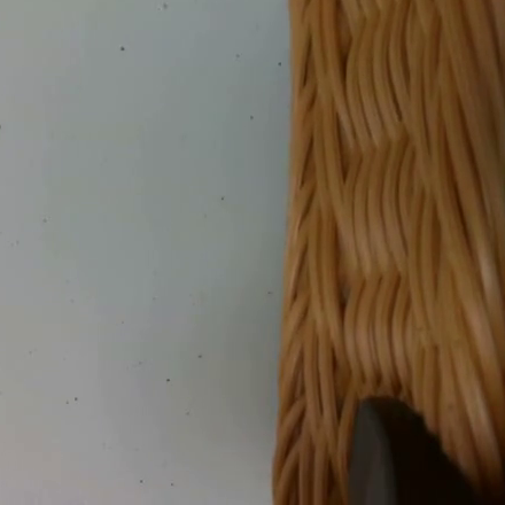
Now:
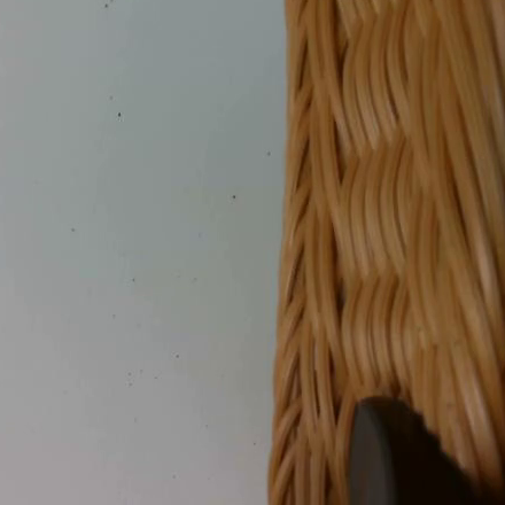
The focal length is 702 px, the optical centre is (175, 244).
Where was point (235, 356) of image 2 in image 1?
[110, 225]
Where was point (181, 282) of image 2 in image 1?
[55, 136]
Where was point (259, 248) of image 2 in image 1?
[146, 109]
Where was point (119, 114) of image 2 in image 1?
out of view
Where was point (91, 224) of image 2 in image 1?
out of view
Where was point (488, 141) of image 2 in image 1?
moved
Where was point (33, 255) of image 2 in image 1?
out of view
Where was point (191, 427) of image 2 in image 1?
[55, 298]
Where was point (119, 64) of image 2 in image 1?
out of view
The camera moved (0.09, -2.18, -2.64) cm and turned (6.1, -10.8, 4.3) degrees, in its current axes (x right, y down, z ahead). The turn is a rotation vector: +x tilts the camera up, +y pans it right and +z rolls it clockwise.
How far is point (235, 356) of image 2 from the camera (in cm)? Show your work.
In image 1: (110, 225)
Lens distortion: small
With the camera's turn undone = (110, 225) rotated by (-6.1, 10.8, -4.3) degrees = (244, 300)
Disparity in y = 300 − 356 = -56 px
Pixels from centre = 300 − 244 = 56 px
Depth = (focal length × move down − pixels from centre × move ahead) ÷ disparity = (702 × (-2.18) − 56 × (-2.64)) ÷ (-56) = (-1530.36 − (-147.84)) ÷ (-56) = -1382.52 ÷ (-56) = 24.7 cm
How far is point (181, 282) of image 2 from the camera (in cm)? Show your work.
In image 1: (55, 136)
Lens distortion: small
With the camera's turn undone = (55, 136) rotated by (-6.1, 10.8, -4.3) degrees = (184, 217)
Disparity in y = 217 − 282 = -65 px
Pixels from centre = 217 − 244 = -27 px
Depth = (focal length × move down − pixels from centre × move ahead) ÷ disparity = (702 × (-2.18) − (-27) × (-2.64)) ÷ (-65) = (-1530.36 − 71.28) ÷ (-65) = -1601.64 ÷ (-65) = 24.6 cm
